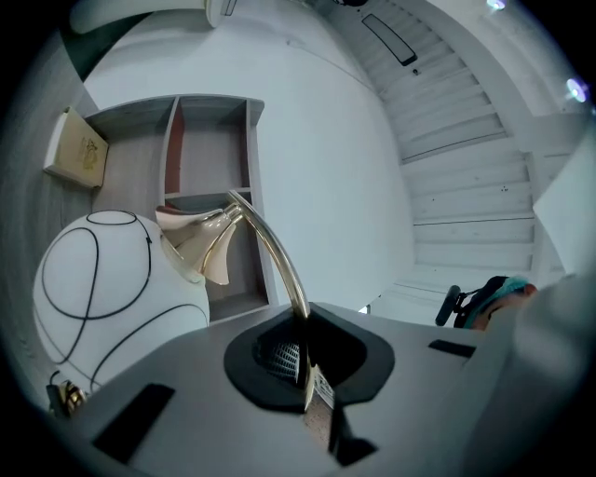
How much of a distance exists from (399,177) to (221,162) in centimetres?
147.7

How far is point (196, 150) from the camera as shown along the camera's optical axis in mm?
370

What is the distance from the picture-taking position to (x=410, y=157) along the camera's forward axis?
1.179m

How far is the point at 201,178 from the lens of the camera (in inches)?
15.12

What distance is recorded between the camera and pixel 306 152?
601mm

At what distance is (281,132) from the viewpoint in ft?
1.764

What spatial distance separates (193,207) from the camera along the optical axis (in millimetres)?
349

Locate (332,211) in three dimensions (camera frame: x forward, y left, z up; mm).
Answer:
(671, -162, 127)

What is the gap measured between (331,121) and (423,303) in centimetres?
199.5

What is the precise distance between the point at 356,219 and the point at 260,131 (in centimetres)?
64.7

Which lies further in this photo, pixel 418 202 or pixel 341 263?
pixel 418 202

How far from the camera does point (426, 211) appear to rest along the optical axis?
1.156 m

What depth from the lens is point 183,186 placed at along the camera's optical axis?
35.7 centimetres

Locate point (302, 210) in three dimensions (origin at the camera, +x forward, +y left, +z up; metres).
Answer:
(0.585, -0.010, 0.113)

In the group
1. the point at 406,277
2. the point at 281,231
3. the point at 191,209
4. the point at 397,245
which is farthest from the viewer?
the point at 406,277

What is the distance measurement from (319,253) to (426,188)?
4.592 ft

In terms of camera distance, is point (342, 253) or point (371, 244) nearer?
point (342, 253)
